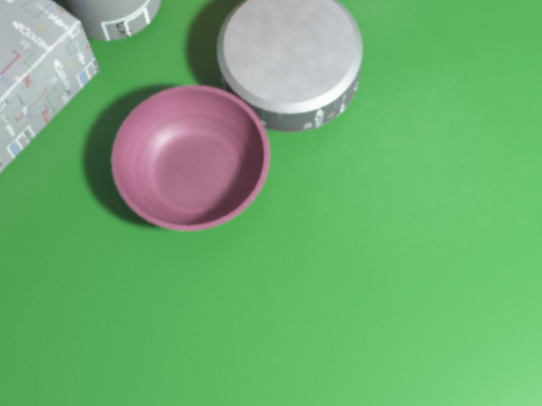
The z-distance from the camera to pixel (255,363) is 56 cm.
The camera sees the bowl at (190,158) at a depth of 59 cm.
Going straight from the bowl at (190,158) to the can at (291,56) covers 8 cm.
The depth of the can at (291,56) is 58 cm.
As the crow flies, pixel (255,363) to pixel (16,97) is 20 cm.
